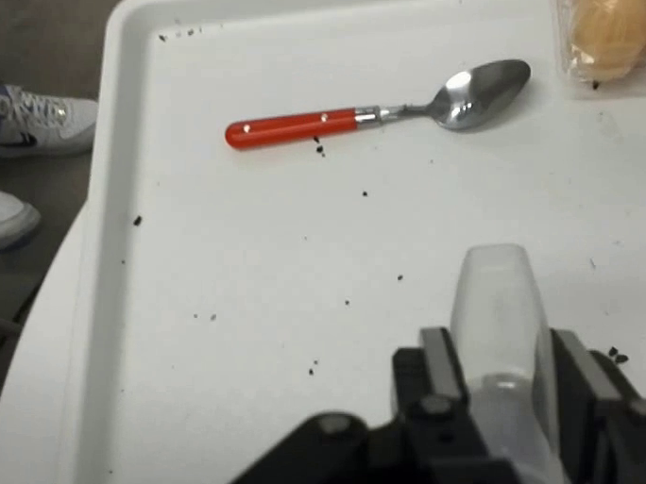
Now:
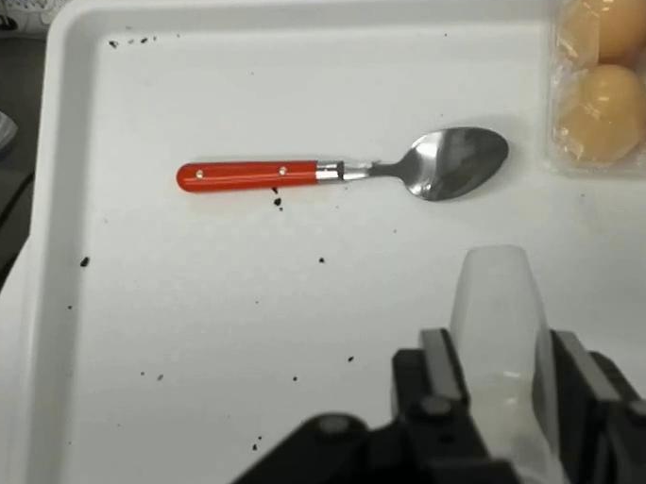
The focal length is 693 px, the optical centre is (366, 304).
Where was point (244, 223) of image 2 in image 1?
[289, 170]
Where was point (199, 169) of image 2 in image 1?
[246, 125]
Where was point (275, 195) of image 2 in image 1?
[317, 144]
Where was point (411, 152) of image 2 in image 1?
[441, 91]
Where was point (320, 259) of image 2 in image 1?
[363, 194]
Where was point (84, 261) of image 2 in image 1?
[137, 220]
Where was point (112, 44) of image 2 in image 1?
[162, 38]
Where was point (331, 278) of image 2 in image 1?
[373, 213]
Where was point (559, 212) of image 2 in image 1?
[581, 130]
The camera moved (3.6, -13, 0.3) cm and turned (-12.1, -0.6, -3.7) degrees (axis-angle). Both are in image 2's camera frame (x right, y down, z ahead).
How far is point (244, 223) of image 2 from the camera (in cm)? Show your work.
In image 1: (289, 170)
Lens distortion: small
With the camera's turn undone = (289, 170) rotated by (12.1, 0.6, 3.7) degrees = (306, 5)
Parallax in y = 5 - 223 = -218 px
Pixels from centre = 5 - 304 = -299 px
Depth = (focal length * move down - pixels from centre * move ahead) / parallax = (693 * (-13) - (-299) * 0.3) / (-218) = (-9009 - (-89.7)) / (-218) = -8919.3 / (-218) = 40.9 cm
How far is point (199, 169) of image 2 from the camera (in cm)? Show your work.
In image 1: (246, 125)
Lens distortion: small
With the camera's turn undone = (246, 125) rotated by (12.1, 0.6, 3.7) degrees = (262, -50)
Parallax in y = -50 - 169 = -219 px
Pixels from centre = -50 - 304 = -354 px
Depth = (focal length * move down - pixels from centre * move ahead) / parallax = (693 * (-13) - (-354) * 0.3) / (-219) = (-9009 - (-106.2)) / (-219) = -8902.8 / (-219) = 40.7 cm
